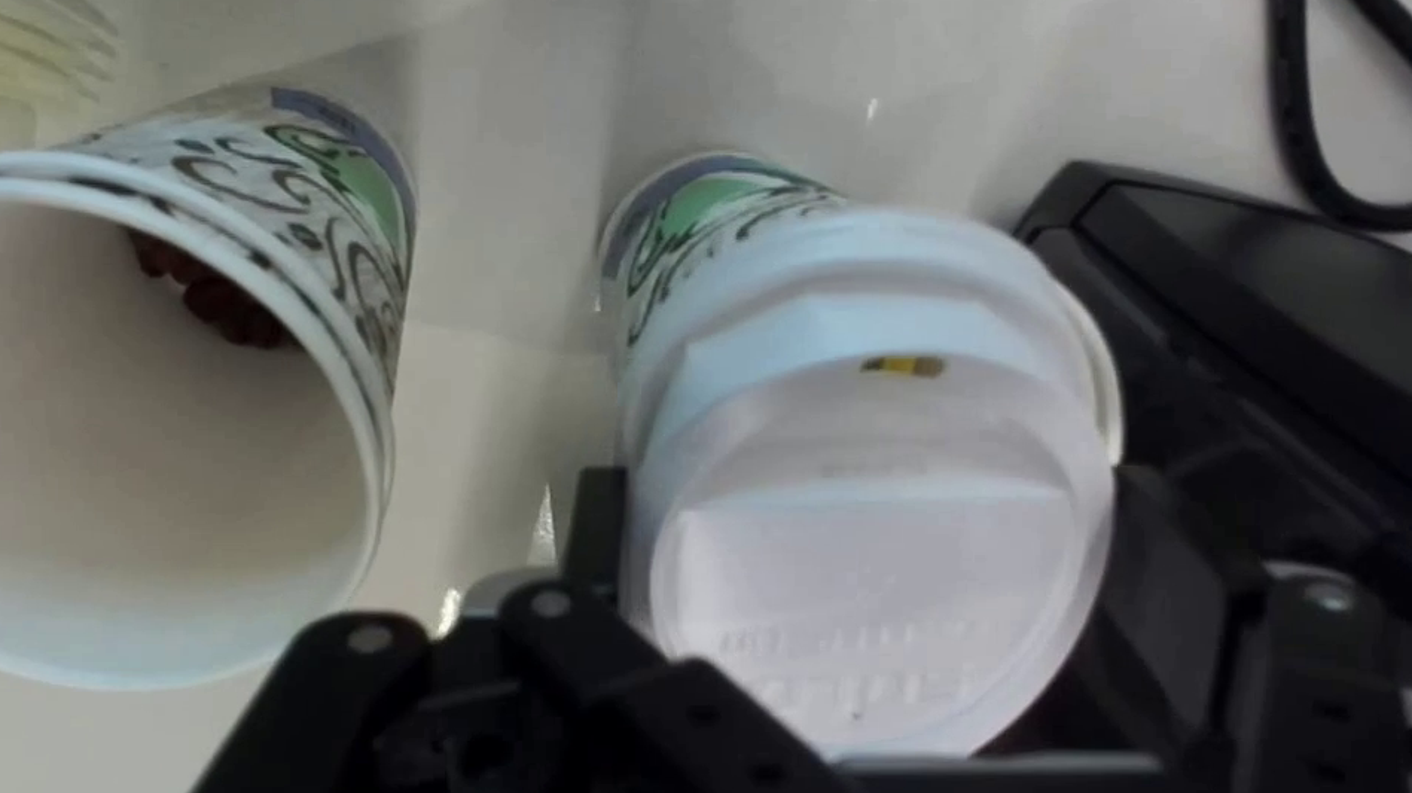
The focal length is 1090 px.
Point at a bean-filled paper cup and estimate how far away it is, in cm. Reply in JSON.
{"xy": [79, 345], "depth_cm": 22.3}
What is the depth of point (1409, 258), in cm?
27.8
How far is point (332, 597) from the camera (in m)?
0.178
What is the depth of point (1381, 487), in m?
0.170
